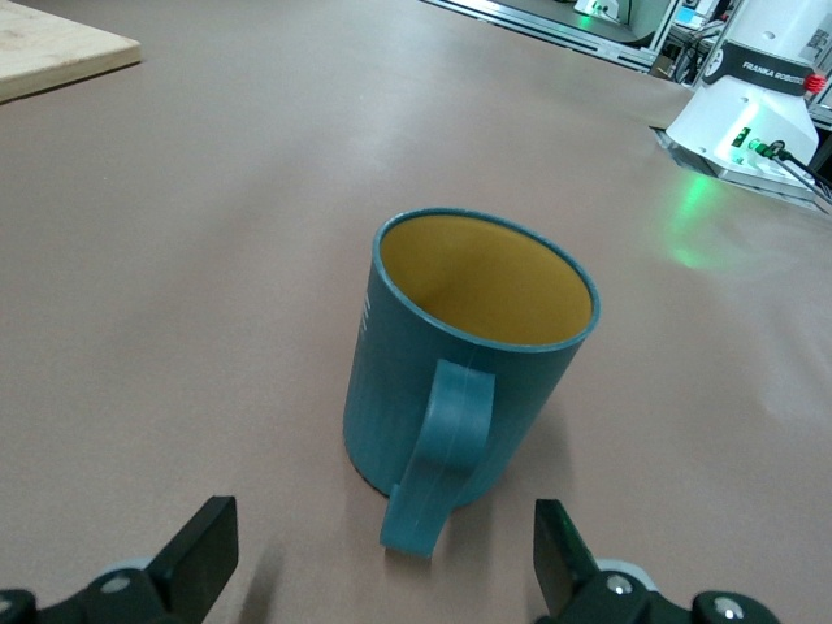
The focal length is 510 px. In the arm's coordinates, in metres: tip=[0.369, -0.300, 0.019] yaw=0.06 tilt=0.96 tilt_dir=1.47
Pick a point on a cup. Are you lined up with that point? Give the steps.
Cup: pixel (455, 364)
Where the gripper would land, going straight down: (388, 508)
Offset right in the image ~ 0.010 m
Offset up in the image ~ 0.019 m
Image right, in the arm's axes = (cos(yaw), sin(yaw)) = (cos(0.06), sin(0.06)) = (0.998, 0.060)
Image up, in the arm's axes = (-sin(yaw), cos(yaw)) = (-0.060, 0.998)
Move = offset right * image right + offset up * image up = 0.010 * (0.998, 0.060) + 0.019 * (-0.060, 0.998) = (0.009, 0.020) m
Goal = tip + move = (0.369, -0.300) + (0.009, 0.020) = (0.378, -0.280) m
Length of the move = sqrt(0.009**2 + 0.020**2) = 0.022 m
Lined up (within 0.02 m)? 0.022 >= 0.02, so no
